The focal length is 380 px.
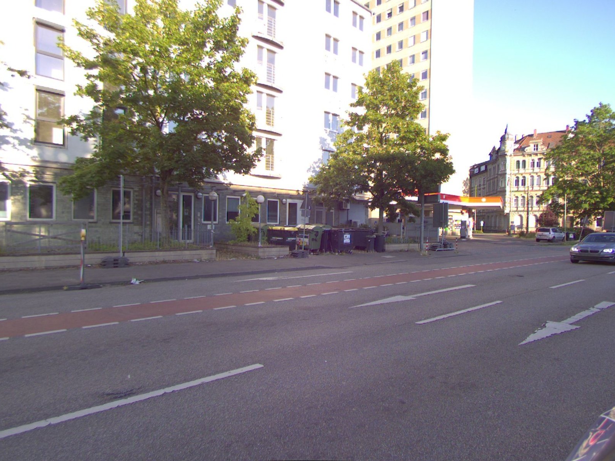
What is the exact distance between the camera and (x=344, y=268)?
14717mm

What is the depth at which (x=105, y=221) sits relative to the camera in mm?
18157

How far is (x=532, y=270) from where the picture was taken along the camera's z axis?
1367cm

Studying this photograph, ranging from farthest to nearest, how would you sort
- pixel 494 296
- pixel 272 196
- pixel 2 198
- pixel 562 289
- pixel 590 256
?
pixel 272 196 > pixel 590 256 > pixel 2 198 > pixel 562 289 > pixel 494 296

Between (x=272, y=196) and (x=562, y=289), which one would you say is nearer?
(x=562, y=289)

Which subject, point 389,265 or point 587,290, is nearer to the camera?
point 587,290

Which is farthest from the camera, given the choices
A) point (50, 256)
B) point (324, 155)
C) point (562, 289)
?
point (324, 155)

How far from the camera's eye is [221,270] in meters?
13.0

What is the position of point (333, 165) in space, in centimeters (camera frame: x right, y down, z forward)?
(143, -350, 2130)

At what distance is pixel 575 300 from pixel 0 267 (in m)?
15.1

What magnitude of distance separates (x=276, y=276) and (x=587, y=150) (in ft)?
159

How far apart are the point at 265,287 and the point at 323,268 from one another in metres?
5.44

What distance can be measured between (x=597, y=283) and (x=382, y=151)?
11990 millimetres

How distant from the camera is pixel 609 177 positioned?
4679 centimetres

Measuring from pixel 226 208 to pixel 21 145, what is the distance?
10.0 meters

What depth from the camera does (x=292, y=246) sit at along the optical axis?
1883cm

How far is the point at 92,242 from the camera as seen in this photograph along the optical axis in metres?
16.2

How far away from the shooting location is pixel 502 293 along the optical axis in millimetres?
8825

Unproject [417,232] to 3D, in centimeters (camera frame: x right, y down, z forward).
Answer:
(709, 15, 2455)

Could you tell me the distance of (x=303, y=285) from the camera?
10140mm

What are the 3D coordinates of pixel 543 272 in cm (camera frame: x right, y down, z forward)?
(803, 138, 1302)

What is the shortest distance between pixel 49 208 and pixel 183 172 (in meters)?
7.36
